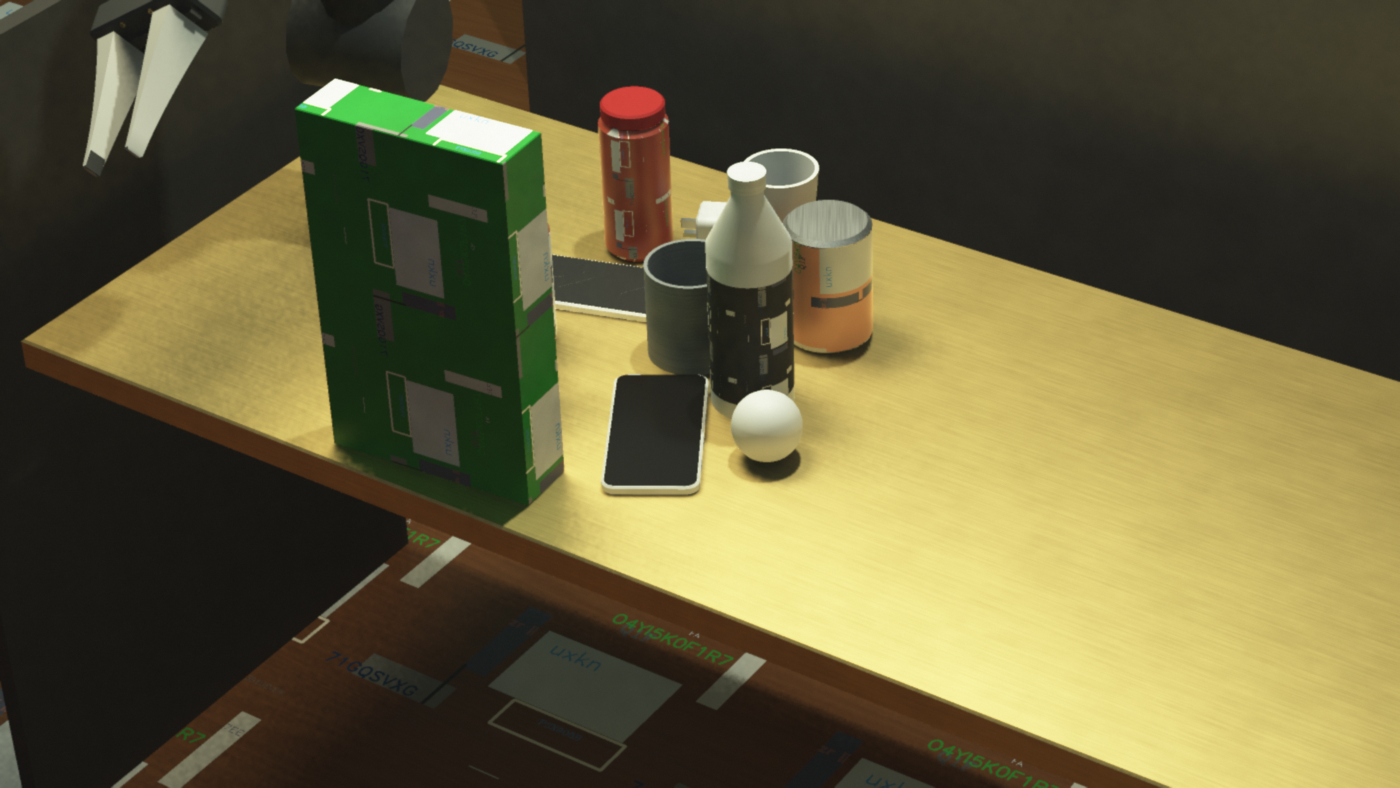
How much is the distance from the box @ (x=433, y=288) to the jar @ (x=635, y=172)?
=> Looks like 0.36 metres.
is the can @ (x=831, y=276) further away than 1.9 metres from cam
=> Yes.
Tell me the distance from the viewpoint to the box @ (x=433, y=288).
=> The depth is 2.37 metres.
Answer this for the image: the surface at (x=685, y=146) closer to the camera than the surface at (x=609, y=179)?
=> No.
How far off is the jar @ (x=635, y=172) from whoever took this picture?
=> 2.68 metres or so.
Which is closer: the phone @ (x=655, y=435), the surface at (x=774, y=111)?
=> It looks like the phone @ (x=655, y=435) is nearer.
